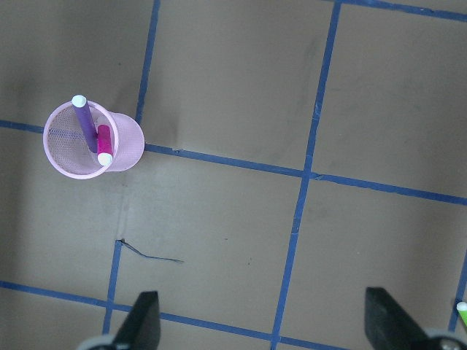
How far must the jaws travel forward to reach the level of the pink pen at (104,141)?
Options: 0.411 metres | 0.244 metres
-> 0.244 metres
sideways move needed to align with the pink pen at (104,141)?
Options: left: 0.164 metres | right: 0.164 metres
-> left: 0.164 metres
Am I supposed to move up or down in my camera frame to point at the pink pen at (104,141)?
Options: up | down
-> up
